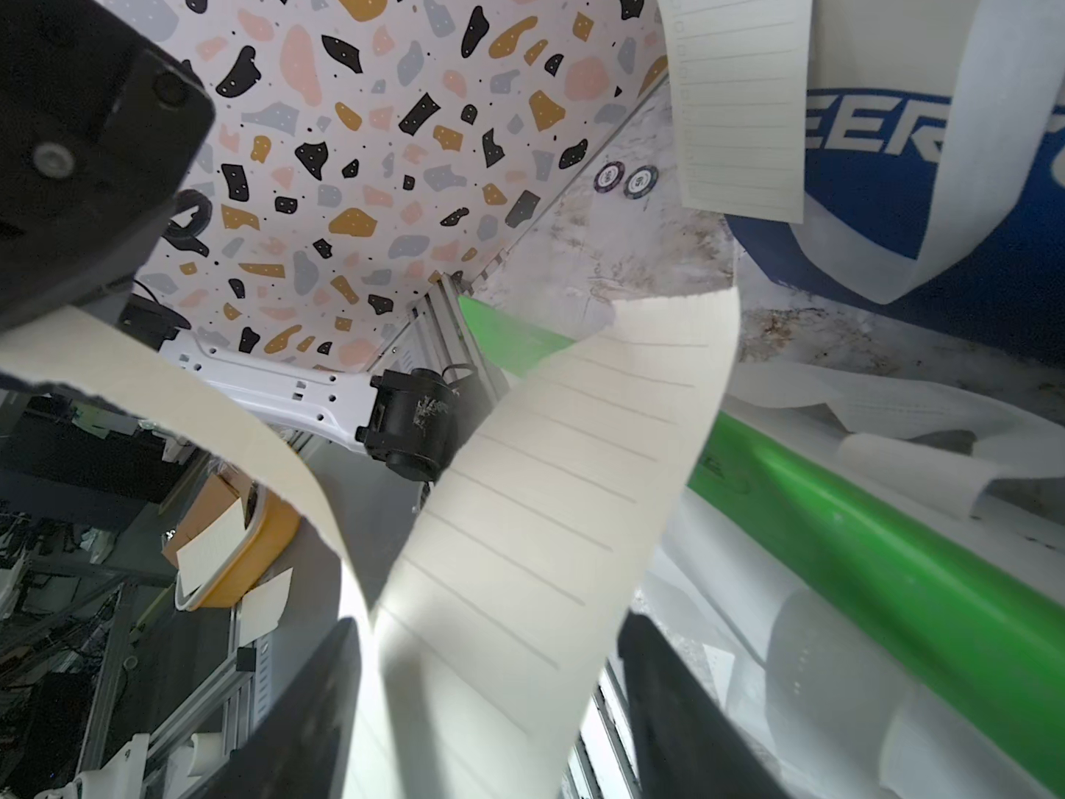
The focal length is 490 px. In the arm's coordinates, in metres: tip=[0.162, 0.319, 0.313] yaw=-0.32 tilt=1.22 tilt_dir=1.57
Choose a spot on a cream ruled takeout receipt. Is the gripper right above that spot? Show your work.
Cream ruled takeout receipt: pixel (490, 628)
Going straight down, the gripper lands at: (496, 642)
Error right in the image ≈ 0.004 m
Error up in the image ≈ 0.001 m
Image right, in the arm's axes = (cos(yaw), sin(yaw)) = (cos(-0.32), sin(-0.32)) = (0.949, -0.315)
Image up, in the arm's axes = (-sin(yaw), cos(yaw)) = (0.315, 0.949)
Move = error right · image right + error up · image up = 0.004 · (0.949, -0.315) + 0.001 · (0.315, 0.949) = (0.004, 0.000) m
Goal = tip + move = (0.162, 0.319) + (0.004, 0.000) = (0.166, 0.319) m
Length of the move = √(0.004² + 0.000²) = 0.004 m
Lined up (within 0.02 m)? 0.004 < 0.02, so yes
